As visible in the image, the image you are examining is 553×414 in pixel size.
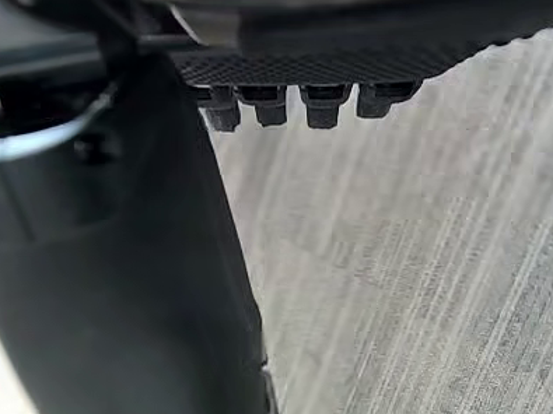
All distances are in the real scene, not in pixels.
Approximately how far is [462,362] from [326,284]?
24.7 cm

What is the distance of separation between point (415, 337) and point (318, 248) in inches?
8.76

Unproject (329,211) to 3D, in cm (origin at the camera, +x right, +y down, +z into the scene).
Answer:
(9.4, 1.0, 75.6)

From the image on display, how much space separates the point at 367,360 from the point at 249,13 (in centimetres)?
69.8

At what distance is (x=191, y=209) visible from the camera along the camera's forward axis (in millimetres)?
60

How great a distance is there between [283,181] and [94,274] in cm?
77.8

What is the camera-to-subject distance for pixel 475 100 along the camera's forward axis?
24.02 inches

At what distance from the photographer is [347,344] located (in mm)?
706

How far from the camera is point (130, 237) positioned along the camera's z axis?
5.5cm

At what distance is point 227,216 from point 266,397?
3.7 cm

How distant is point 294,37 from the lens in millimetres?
60

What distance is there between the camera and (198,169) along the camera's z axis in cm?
6.2

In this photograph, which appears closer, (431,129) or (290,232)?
(431,129)

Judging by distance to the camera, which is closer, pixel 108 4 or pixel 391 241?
pixel 108 4

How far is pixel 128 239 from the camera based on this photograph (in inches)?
2.15

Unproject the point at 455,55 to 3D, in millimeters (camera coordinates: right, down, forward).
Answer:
(33, -28, 77)

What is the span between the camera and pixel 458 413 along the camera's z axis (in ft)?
1.918

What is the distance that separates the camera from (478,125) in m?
0.604

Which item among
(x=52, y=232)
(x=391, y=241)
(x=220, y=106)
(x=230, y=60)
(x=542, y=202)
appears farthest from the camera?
(x=391, y=241)

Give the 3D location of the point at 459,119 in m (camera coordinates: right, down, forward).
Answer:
(0.273, -0.130, 0.621)

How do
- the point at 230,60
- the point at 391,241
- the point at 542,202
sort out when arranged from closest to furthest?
the point at 230,60 < the point at 542,202 < the point at 391,241

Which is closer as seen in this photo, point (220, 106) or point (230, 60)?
point (230, 60)

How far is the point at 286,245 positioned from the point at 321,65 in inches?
28.94
